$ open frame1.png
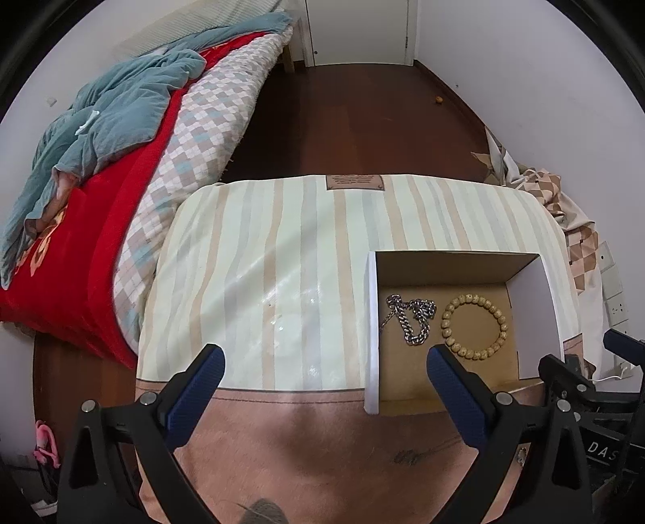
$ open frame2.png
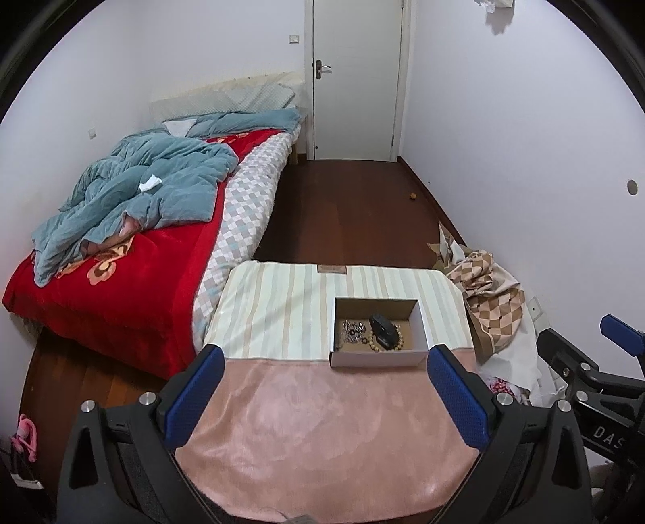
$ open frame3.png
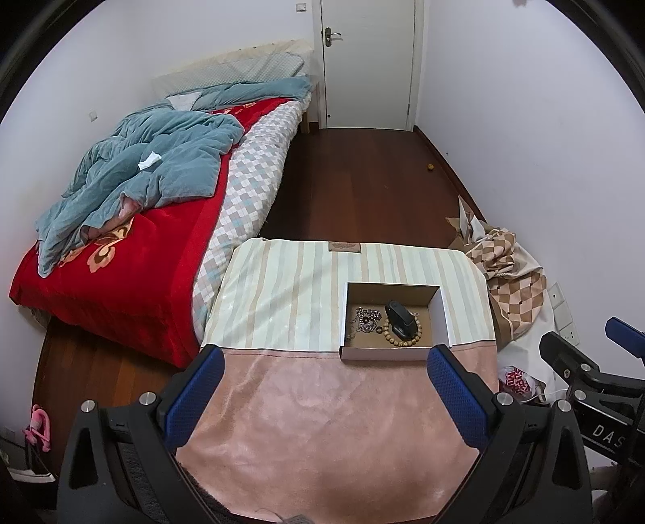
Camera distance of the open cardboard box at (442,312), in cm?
39.3
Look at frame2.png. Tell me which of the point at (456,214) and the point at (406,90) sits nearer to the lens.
point at (456,214)
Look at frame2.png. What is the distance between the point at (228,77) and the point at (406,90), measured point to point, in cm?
166.0
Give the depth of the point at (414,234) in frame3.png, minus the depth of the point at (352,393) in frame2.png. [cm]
81.2
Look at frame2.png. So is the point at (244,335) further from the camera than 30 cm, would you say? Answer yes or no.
Yes.
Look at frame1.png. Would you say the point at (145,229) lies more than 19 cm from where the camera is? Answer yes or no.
Yes.
